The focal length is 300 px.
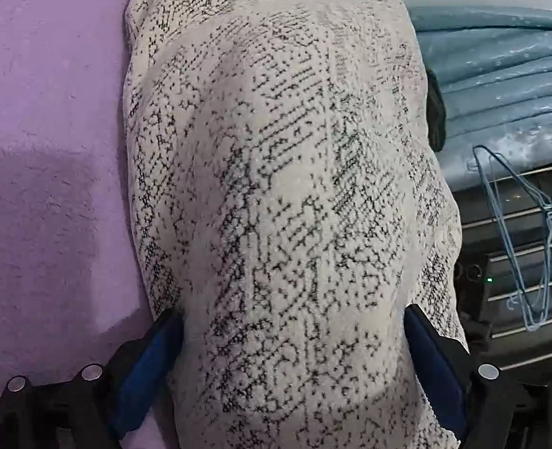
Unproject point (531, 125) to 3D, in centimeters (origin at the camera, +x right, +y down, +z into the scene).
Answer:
(73.7, -30.1, 59.9)

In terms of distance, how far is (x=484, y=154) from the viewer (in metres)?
0.670

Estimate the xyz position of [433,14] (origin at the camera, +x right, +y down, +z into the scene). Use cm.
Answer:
(53.2, -73.9, 74.0)

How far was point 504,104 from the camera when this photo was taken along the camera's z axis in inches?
25.47

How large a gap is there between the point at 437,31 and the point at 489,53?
207 mm

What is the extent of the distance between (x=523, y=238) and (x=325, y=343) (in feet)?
3.664

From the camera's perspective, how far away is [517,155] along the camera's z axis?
2.031ft

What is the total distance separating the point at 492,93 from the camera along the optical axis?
26.40 inches

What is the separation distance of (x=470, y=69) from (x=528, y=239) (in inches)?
24.45

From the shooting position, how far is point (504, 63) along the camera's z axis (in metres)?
0.658

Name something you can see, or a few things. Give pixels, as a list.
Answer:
- garment (293,212)

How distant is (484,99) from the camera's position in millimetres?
684

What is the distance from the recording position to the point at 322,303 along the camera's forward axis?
0.268 feet

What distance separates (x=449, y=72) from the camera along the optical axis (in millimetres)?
757
